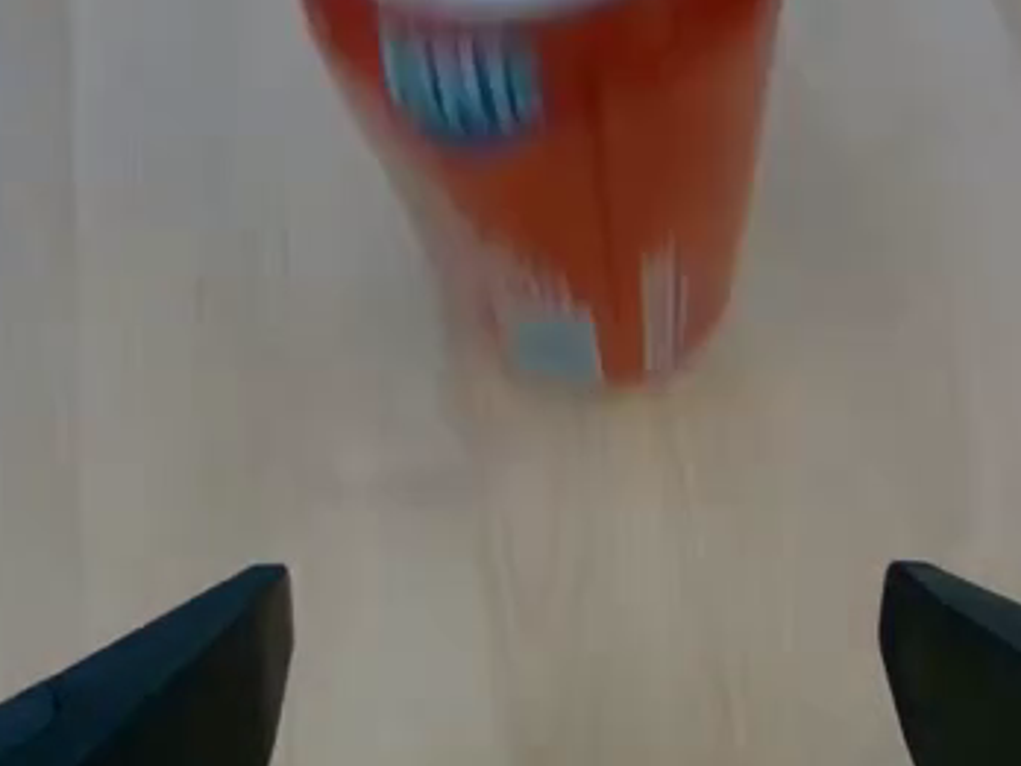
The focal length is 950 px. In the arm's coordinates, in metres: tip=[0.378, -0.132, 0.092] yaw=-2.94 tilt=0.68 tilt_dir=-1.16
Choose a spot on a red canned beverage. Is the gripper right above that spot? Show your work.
Red canned beverage: pixel (541, 30)
Where the gripper would land: (608, 669)
Error right in the picture ≈ 0.001 m
Error up in the picture ≈ 0.060 m
Picture right, in the arm's axes = (cos(yaw), sin(yaw)) = (cos(-2.94), sin(-2.94)) = (-0.980, -0.200)
Picture up, in the arm's axes = (-sin(yaw), cos(yaw)) = (0.200, -0.980)
Move = error right × picture right + error up × picture up = 0.001 × (-0.980, -0.200) + 0.060 × (0.200, -0.980) = (0.011, -0.059) m
Target = tip + move = (0.378, -0.132) + (0.011, -0.059) = (0.389, -0.191) m
Distance to move = √(0.011² + (-0.059)²) = 0.060 m
Lined up (within 0.02 m)? 0.060 ≥ 0.02, so no
